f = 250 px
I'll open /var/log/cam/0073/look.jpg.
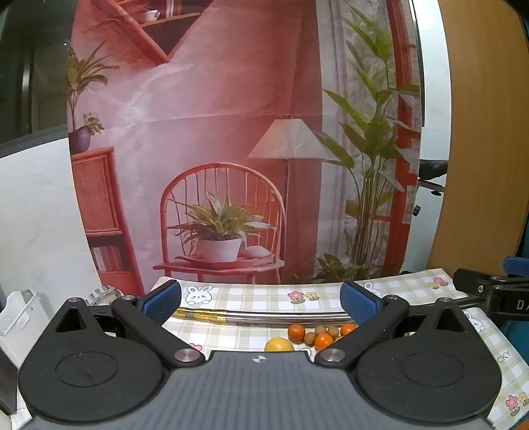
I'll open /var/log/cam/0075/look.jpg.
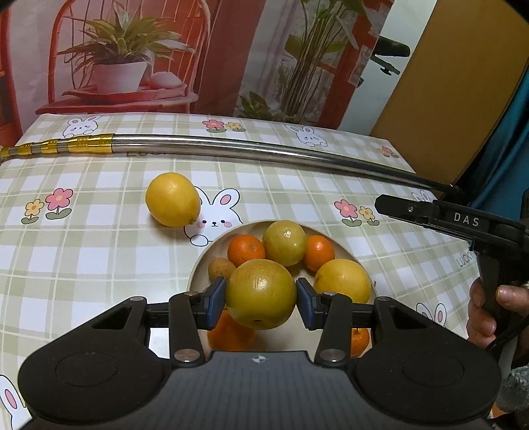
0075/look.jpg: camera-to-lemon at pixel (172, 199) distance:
22.4 cm
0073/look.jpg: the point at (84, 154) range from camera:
66.9 cm
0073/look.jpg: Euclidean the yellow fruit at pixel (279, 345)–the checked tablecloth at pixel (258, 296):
21.9 cm
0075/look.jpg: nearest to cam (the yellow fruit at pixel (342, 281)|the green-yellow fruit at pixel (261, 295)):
the green-yellow fruit
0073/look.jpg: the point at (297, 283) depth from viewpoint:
87.2 cm
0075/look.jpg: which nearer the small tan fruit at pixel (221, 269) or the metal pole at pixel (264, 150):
the small tan fruit
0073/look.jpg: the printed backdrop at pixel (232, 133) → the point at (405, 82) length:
59.7 cm
